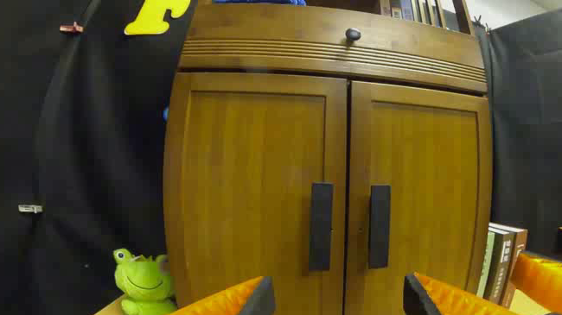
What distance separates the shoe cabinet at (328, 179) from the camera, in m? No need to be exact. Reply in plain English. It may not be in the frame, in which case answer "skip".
The shoe cabinet at (328, 179) sits about 0.41 meters away.
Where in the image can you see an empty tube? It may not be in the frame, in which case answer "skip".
skip
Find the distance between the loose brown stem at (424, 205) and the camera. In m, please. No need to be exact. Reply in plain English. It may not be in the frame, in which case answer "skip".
skip
